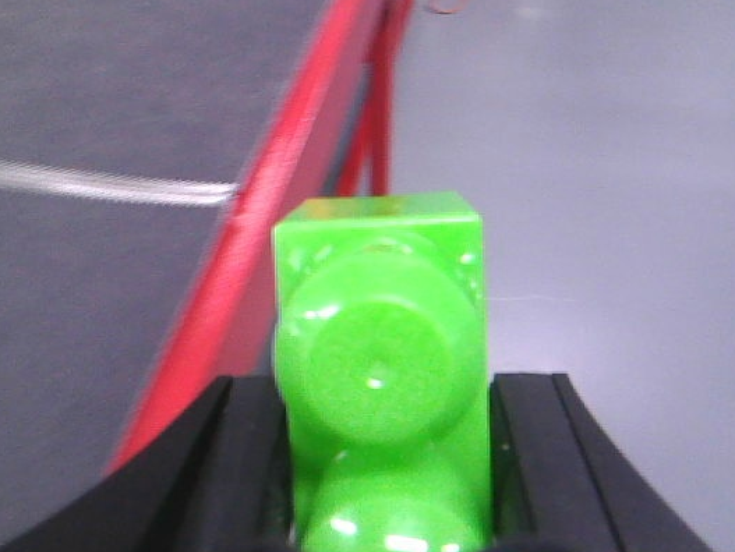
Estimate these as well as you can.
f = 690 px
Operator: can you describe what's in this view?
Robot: a bright green toy brick with round studs sits between two dark gripper fingers at the bottom. behind it, a blurry red bar or rim runs diagonally, with a dark grey surface on the left and a smoother, lighter grey one on the right. a whitish strip crosses the dark surface on the left.
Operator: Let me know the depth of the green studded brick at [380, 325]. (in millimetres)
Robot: ~97 millimeters
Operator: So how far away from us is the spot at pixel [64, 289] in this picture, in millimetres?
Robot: ~507 millimeters
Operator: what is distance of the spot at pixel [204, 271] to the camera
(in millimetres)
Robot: ~530 millimeters
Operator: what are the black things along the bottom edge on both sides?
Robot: the gripper's fingers
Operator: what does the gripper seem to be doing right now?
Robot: holding a toy brick
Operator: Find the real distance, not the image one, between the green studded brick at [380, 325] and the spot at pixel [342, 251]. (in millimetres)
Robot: ~17 millimeters
